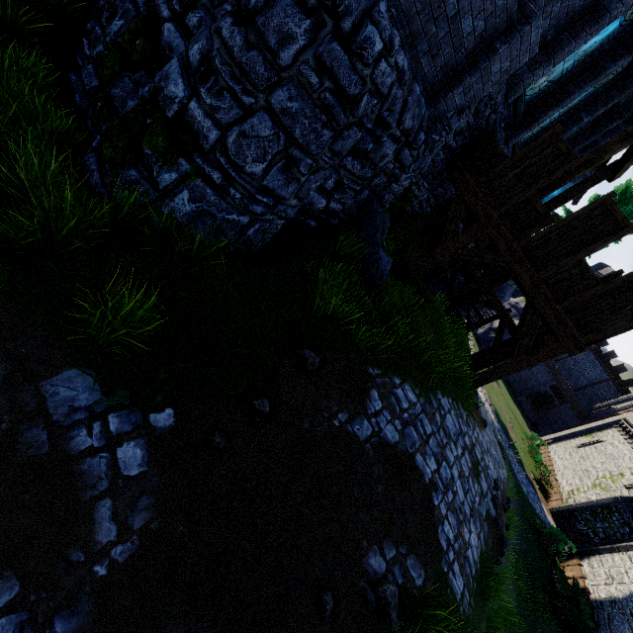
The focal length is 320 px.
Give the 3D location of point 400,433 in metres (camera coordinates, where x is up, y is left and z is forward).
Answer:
(-1.93, -1.38, 5.21)

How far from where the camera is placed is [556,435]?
112 ft

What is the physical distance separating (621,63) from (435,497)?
13709 millimetres

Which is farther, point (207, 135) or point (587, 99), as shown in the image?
point (587, 99)

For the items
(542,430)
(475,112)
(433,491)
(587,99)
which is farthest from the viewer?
(542,430)

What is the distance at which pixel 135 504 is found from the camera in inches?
112

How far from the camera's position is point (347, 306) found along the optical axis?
20.5 ft

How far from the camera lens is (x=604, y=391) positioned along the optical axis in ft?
142

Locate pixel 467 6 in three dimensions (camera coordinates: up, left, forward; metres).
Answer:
(4.96, -2.41, 5.06)

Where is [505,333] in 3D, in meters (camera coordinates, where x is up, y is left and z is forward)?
(-2.21, -24.16, 40.38)

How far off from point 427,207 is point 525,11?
5.99m

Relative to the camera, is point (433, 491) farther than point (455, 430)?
No

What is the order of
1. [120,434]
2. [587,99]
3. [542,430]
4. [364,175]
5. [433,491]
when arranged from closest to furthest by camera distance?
[120,434]
[433,491]
[364,175]
[587,99]
[542,430]

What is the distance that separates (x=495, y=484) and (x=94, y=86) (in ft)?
37.4

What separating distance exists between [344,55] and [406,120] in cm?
241

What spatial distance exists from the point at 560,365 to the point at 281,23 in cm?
5602

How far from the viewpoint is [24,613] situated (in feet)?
7.30

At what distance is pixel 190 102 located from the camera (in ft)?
13.2

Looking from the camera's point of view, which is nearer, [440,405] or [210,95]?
[210,95]

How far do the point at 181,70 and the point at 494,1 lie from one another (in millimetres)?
5194

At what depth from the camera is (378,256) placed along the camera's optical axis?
740 centimetres

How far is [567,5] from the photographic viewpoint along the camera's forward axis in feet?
23.4

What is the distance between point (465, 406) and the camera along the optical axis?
7430mm
